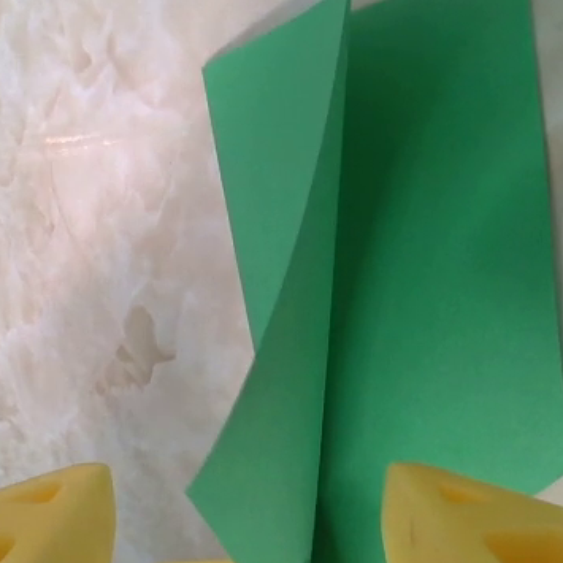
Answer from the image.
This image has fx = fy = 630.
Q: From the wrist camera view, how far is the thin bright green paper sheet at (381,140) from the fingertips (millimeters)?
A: 81 millimeters
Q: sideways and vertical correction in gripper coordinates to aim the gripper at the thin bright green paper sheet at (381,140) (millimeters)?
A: 30 millimeters right, 36 millimeters up
